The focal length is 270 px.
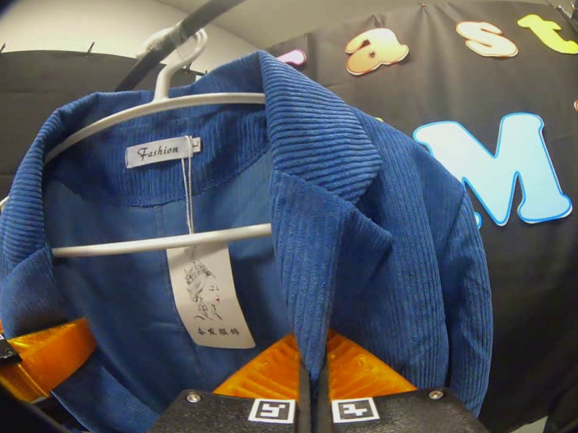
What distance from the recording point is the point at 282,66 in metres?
0.118

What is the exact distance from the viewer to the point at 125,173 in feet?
0.491

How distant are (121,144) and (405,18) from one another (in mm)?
1025

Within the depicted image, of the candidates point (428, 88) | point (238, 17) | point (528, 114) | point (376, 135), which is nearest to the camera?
point (376, 135)

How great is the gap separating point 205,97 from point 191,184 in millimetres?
61

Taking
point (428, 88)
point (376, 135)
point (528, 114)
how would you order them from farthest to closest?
point (428, 88), point (528, 114), point (376, 135)

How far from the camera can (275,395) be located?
0.241 ft

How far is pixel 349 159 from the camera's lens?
117 mm

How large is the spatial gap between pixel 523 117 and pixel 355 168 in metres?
0.636

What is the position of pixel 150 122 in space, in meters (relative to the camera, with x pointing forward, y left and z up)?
(0.146, 0.093, 0.069)

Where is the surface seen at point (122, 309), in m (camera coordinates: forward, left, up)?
(0.157, 0.126, -0.079)

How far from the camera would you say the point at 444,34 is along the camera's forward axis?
1.746ft

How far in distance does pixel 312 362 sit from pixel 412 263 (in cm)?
7.7

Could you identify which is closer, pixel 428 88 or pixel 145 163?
pixel 145 163

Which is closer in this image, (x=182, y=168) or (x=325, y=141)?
(x=325, y=141)

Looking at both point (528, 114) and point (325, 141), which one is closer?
point (325, 141)

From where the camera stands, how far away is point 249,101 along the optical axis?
0.144 m

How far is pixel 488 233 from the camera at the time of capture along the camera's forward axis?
448 mm

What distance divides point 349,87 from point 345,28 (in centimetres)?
37.1

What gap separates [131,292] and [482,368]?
27.1 centimetres

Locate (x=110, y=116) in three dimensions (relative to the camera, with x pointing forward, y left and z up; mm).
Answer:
(134, 121, 73)

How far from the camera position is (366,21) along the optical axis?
706 mm

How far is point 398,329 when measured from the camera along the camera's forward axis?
126mm
